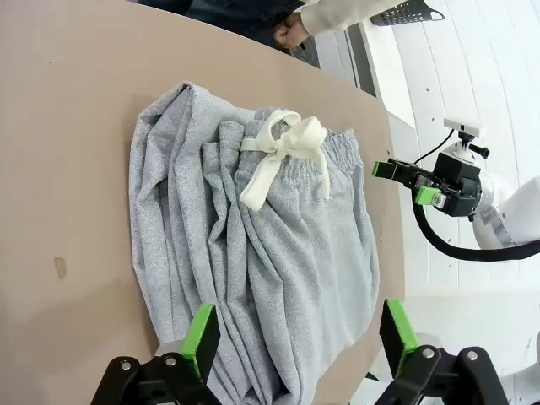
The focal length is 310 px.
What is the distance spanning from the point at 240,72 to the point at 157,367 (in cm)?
27.2

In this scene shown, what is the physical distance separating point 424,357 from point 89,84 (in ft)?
0.736

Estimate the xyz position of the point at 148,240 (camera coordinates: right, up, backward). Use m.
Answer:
(-0.078, -0.022, -0.188)

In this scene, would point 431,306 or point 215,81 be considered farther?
point 431,306

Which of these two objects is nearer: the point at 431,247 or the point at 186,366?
the point at 186,366

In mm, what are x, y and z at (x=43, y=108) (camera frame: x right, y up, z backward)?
(-131, 57, -137)

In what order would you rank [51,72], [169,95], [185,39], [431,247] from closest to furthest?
[51,72]
[169,95]
[185,39]
[431,247]

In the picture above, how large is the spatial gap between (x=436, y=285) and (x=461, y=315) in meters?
0.264

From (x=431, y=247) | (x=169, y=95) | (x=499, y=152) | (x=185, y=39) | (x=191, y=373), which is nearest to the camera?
(x=191, y=373)

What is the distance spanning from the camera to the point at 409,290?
170.2cm

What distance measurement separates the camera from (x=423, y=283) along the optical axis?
164.8 centimetres

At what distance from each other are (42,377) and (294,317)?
174 mm

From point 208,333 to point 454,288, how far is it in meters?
1.872

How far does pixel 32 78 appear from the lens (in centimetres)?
12.9

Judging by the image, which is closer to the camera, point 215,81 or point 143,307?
point 143,307

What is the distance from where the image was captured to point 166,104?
18.7cm

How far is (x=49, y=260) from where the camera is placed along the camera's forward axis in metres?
0.137

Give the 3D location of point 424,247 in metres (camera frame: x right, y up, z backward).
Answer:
(0.915, -0.241, -1.617)

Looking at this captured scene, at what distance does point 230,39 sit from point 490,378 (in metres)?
0.323

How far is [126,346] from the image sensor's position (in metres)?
0.170

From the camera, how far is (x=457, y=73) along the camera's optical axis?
1319 mm

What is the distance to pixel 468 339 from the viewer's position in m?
1.500

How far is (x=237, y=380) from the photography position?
0.656ft
